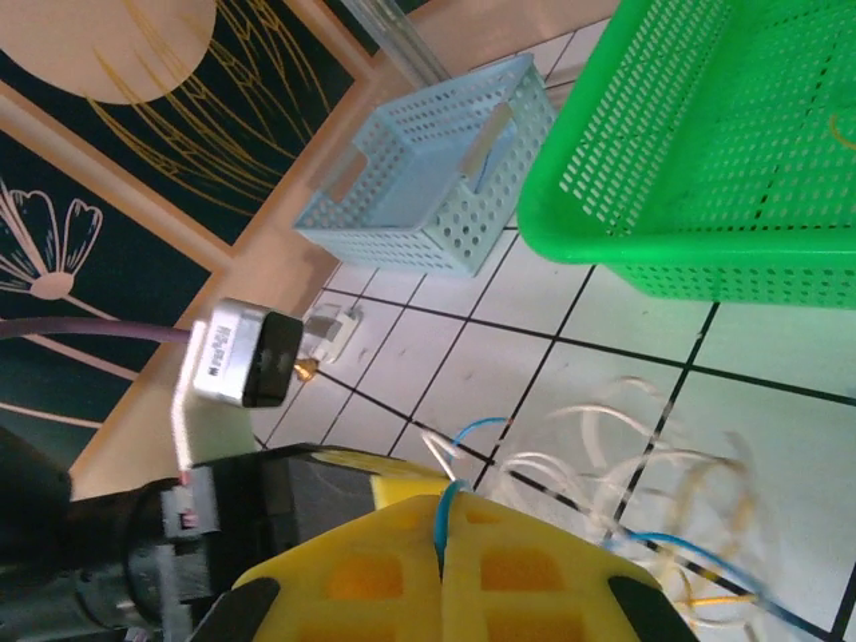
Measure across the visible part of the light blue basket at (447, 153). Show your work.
Real size ≈ 25.6 cm
Edge pixels: (373, 265), (516, 57)
Size in the image = √((516 - 373)² + (265 - 57)²) = 252 px
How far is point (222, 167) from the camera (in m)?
0.690
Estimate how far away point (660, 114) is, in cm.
38.3
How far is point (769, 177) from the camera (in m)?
0.330
